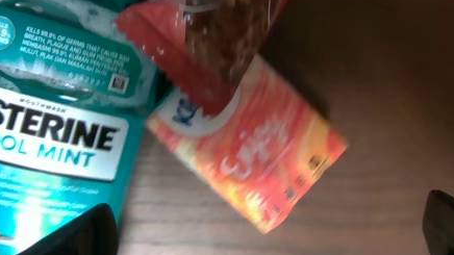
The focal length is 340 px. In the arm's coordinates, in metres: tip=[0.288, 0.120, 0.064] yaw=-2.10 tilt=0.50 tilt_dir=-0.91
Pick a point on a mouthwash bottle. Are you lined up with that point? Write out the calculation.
Mouthwash bottle: pixel (45, 128)
Going straight down, the gripper lands at: (237, 192)
Offset right in the picture ≈ -0.070 m
Offset up in the picture ≈ 0.027 m
Picture right, in the arm's axes = (cos(yaw), sin(yaw)) = (cos(-2.10), sin(-2.10)) = (-0.505, -0.863)
Picture up, in the arm's axes = (-sin(yaw), cos(yaw)) = (0.863, -0.505)
Move = offset right × picture right + offset up × picture up = -0.070 × (-0.505, -0.863) + 0.027 × (0.863, -0.505) = (0.059, 0.047) m
New position = tip + move = (0.288, 0.120) + (0.059, 0.047) = (0.347, 0.167) m
Distance to move = √(0.059² + 0.047²) = 0.075 m
Lined up (within 0.02 m)? 0.075 ≥ 0.02, so no
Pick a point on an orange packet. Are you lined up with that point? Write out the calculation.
Orange packet: pixel (254, 154)
Going straight down, the gripper lands at: (237, 192)
Offset right in the picture ≈ 0.007 m
Offset up in the picture ≈ 0.016 m
Picture right, in the arm's axes = (cos(yaw), sin(yaw)) = (cos(-2.10), sin(-2.10)) = (-0.505, -0.863)
Picture up, in the arm's axes = (-sin(yaw), cos(yaw)) = (0.863, -0.505)
Move = offset right × picture right + offset up × picture up = 0.007 × (-0.505, -0.863) + 0.016 × (0.863, -0.505) = (0.010, -0.014) m
New position = tip + move = (0.288, 0.120) + (0.010, -0.014) = (0.298, 0.106) m
Distance to move = √(0.010² + (-0.014)²) = 0.017 m
Lined up (within 0.02 m)? 0.017 < 0.02, so yes
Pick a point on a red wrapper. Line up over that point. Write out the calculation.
Red wrapper: pixel (211, 24)
Going straight down, the gripper lands at: (237, 192)
Offset right in the picture ≈ -0.012 m
Offset up in the picture ≈ 0.067 m
Picture right, in the arm's axes = (cos(yaw), sin(yaw)) = (cos(-2.10), sin(-2.10)) = (-0.505, -0.863)
Picture up, in the arm's axes = (-sin(yaw), cos(yaw)) = (0.863, -0.505)
Move = offset right × picture right + offset up × picture up = -0.012 × (-0.505, -0.863) + 0.067 × (0.863, -0.505) = (0.064, -0.023) m
New position = tip + move = (0.288, 0.120) + (0.064, -0.023) = (0.352, 0.097) m
Distance to move = √(0.064² + (-0.023)²) = 0.068 m
Lined up before moving (within 0.02 m)? 0.068 ≥ 0.02, so no
